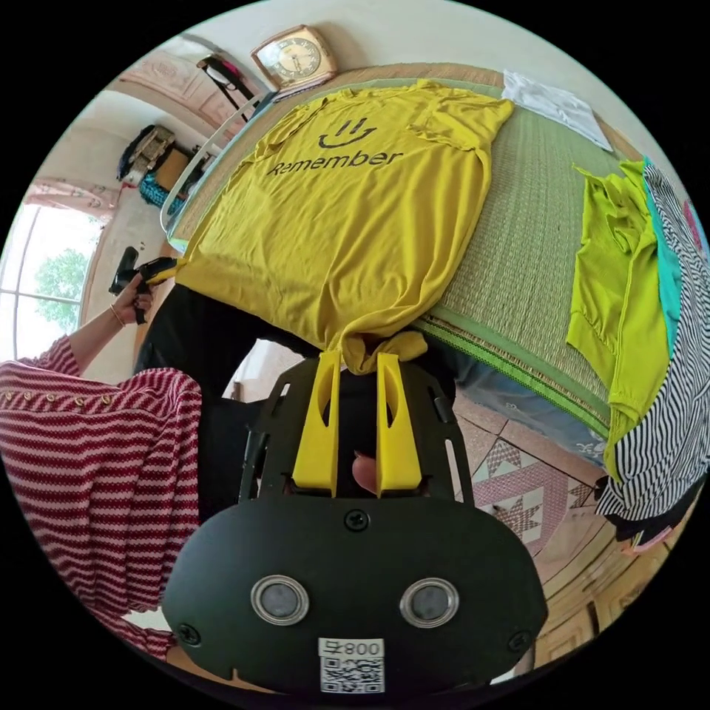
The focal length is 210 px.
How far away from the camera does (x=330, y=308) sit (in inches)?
9.15

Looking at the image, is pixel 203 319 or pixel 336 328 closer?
pixel 336 328

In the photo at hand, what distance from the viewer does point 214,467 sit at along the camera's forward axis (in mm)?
176

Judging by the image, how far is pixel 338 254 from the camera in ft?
0.725

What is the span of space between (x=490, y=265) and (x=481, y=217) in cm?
6.7

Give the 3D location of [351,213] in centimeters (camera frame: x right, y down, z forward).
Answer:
(-1.0, -18.8, 22.6)

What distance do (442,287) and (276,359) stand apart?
100.5 centimetres

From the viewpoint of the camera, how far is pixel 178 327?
300 millimetres

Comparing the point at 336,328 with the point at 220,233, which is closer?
the point at 336,328

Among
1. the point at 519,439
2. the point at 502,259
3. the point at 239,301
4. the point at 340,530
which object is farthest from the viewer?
the point at 519,439

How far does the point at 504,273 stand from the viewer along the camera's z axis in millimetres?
171

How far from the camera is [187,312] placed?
319 mm

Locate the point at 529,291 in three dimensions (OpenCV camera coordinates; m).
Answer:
(0.172, -0.070, 0.160)

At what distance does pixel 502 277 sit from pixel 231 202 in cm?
55.0

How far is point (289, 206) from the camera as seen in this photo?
27.5cm

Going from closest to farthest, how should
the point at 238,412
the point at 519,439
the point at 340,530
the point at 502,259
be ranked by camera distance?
the point at 340,530 → the point at 502,259 → the point at 238,412 → the point at 519,439

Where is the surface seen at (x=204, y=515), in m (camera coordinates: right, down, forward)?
(-0.168, 0.166, 0.148)

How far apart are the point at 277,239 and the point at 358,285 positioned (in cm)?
16.6

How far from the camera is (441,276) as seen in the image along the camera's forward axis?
0.180 m

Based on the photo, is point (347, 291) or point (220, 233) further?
point (220, 233)

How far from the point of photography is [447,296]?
0.186 m

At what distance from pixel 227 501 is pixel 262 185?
21.53 inches

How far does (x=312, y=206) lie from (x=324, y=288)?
15.3cm
